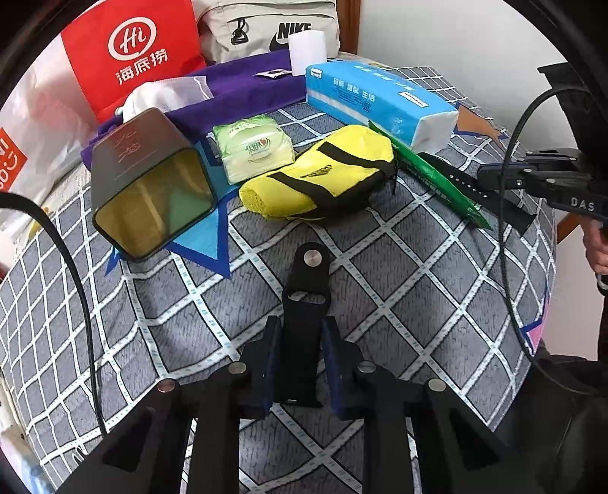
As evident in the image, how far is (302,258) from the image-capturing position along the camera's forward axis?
136 millimetres

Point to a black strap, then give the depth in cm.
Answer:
[304, 304], 12.7 cm

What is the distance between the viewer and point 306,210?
0.13 metres

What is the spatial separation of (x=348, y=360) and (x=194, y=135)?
0.25 meters

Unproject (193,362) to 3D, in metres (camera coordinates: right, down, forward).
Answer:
(-0.059, 0.055, 0.113)

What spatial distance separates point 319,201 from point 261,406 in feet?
0.33

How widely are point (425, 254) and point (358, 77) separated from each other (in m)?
0.18

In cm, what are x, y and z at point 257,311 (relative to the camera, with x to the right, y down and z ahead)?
(-2.4, 2.6, 12.7)

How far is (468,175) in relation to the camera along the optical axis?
0.15 meters

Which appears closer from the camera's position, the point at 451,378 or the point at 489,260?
the point at 451,378

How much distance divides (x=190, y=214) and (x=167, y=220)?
18mm

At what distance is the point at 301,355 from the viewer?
4.45 inches

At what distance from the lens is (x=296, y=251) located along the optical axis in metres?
0.14

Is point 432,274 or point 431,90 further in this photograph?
point 431,90

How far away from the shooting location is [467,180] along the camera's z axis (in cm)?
15.0

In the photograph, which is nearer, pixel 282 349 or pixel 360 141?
pixel 282 349

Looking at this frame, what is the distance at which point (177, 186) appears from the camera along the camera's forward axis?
126 mm

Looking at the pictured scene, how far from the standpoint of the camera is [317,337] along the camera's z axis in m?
0.12
